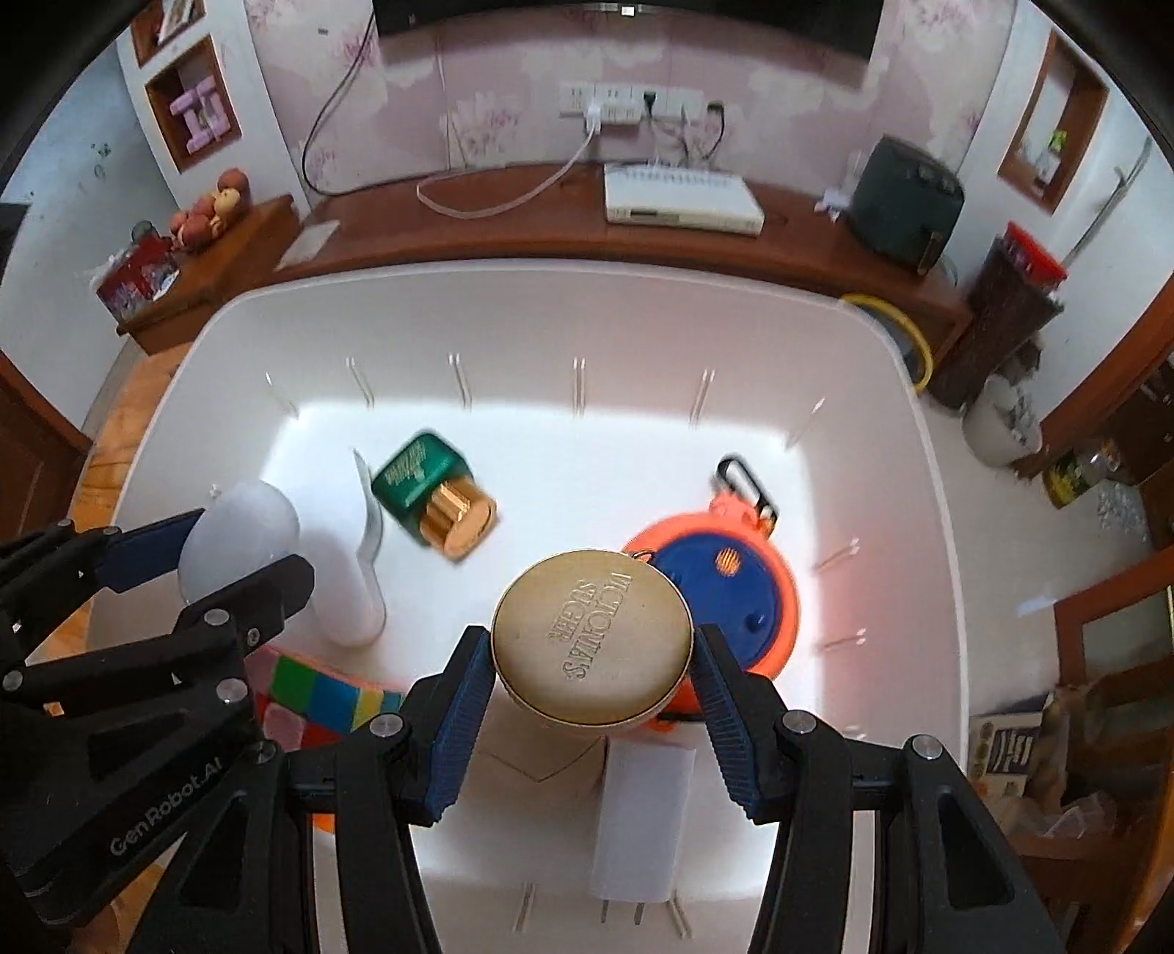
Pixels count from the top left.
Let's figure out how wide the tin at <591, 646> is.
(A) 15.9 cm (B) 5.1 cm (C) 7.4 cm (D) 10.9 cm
(B)
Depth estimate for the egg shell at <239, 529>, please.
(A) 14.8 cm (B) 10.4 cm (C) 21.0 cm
(B)
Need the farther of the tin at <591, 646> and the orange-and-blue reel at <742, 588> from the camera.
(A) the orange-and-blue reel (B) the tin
(A)
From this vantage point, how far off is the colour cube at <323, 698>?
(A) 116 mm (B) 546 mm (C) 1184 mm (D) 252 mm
(A)
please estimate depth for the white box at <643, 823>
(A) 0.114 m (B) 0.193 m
(A)
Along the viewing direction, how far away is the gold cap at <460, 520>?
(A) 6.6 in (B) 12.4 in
(A)
